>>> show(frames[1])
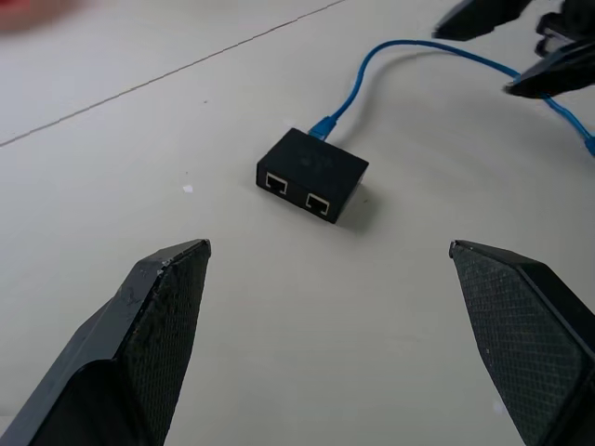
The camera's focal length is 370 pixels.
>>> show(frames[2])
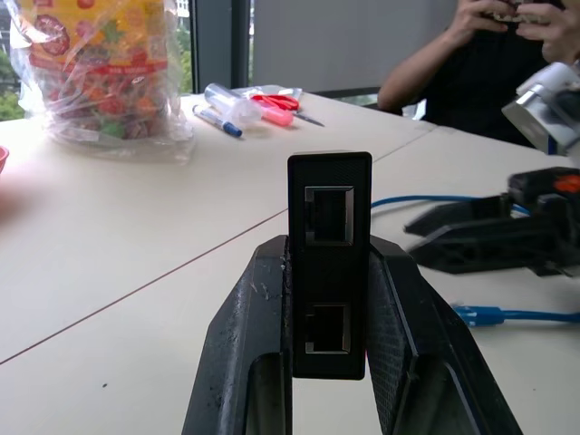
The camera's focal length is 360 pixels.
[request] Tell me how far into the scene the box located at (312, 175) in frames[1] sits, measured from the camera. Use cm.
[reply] Around 21.3 cm.
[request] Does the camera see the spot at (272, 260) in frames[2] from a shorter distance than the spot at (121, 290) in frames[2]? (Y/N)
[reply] Y.
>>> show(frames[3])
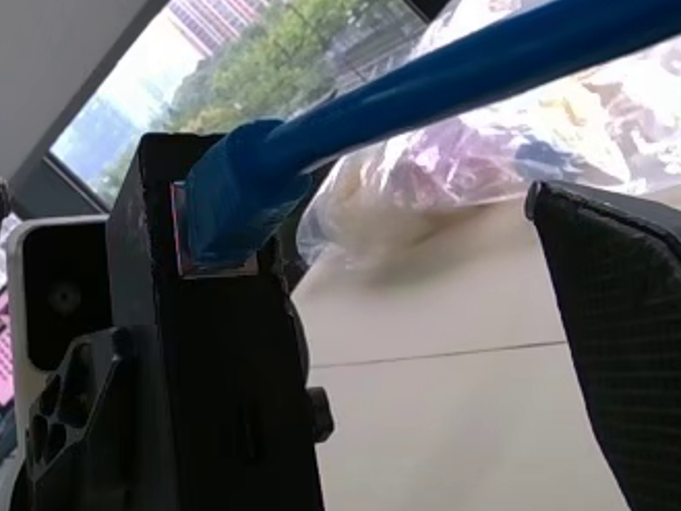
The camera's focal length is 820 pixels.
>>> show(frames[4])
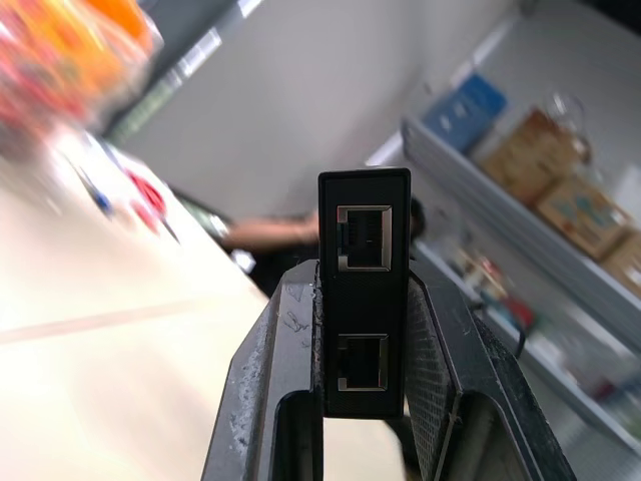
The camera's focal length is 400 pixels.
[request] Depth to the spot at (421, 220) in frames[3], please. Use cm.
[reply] Around 54.6 cm.
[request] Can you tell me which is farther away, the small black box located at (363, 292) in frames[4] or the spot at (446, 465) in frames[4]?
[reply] The small black box located at (363, 292) in frames[4].
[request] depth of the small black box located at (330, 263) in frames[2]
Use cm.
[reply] Around 8.4 cm.
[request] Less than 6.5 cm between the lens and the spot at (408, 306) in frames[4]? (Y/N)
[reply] N.
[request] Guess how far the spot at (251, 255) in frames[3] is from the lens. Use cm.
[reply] Around 13.7 cm.
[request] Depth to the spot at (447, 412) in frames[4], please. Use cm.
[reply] Around 6.1 cm.
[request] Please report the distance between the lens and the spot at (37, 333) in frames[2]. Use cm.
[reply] Around 17.8 cm.
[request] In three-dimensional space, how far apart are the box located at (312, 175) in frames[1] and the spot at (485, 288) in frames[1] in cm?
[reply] Around 14.1 cm.
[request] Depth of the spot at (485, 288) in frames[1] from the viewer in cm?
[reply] Around 8.3 cm.
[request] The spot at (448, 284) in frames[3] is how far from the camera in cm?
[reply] Around 55.1 cm.
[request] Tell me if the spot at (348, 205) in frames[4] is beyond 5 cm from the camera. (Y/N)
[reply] Y.
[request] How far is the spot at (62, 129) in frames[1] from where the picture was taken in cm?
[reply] Around 22.7 cm.
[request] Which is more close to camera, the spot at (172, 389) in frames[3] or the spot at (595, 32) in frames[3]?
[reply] The spot at (595, 32) in frames[3].
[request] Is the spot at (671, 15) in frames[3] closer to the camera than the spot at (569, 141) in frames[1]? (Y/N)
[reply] Y.
